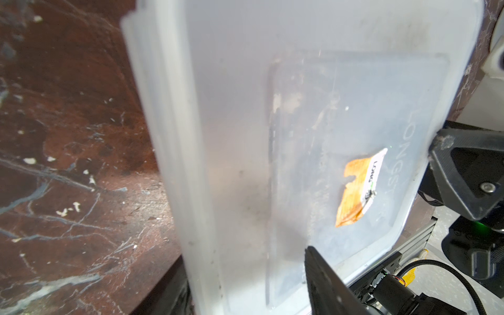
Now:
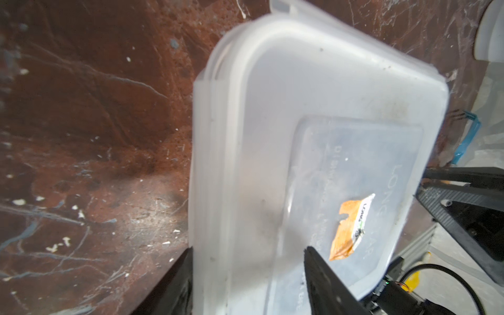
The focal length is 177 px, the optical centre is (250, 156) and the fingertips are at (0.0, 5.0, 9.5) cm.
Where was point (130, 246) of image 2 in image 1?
[140, 218]
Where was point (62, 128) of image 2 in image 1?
[76, 86]
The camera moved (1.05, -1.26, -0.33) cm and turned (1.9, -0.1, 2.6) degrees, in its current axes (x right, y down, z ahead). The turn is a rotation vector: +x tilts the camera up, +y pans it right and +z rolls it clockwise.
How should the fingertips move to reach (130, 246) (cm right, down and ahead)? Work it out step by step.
Same point in image 1: (140, 218)
Lens distortion: small, but non-square pixels can throw off triangulation
Depth by eye ≈ 12.9 cm
Right of the camera ≈ -8.8 cm
Down from the camera ≈ 6.2 cm
Offset = (right, down, depth) − fingertips = (-8.8, 6.2, 12.9) − (0.0, 5.0, 9.5) = (-8.8, 1.2, 3.4) cm
Between the fingers? no
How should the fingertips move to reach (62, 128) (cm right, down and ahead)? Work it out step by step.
Same point in image 1: (76, 86)
Lens distortion: small
With the camera's turn undone = (76, 86) rotated by (-1.9, 0.1, -2.6) degrees = (76, 101)
Parallax in y = 101 − 128 = -27 px
Pixels from centre = 101 − 156 = -55 px
Depth = (focal length × move down − pixels from centre × move ahead) ÷ parallax = (177 × (-1.26) − (-55) × (-0.33)) ÷ (-27) = (-223.02 − 18.15) ÷ (-27) = -241.17 ÷ (-27) = 8.9 cm
Right of the camera = (x − centre x) × depth ÷ focal length = (62 − 250) × 8.9 ÷ 177 = -9.5 cm
Down from the camera = (y − centre y) × depth ÷ focal length = (128 − 156) × 8.9 ÷ 177 = -1.4 cm
Offset = (right, down, depth) − fingertips = (-9.5, -1.4, 8.9) − (0.0, 5.0, 9.5) = (-9.5, -6.4, -0.6) cm
Between the fingers? no
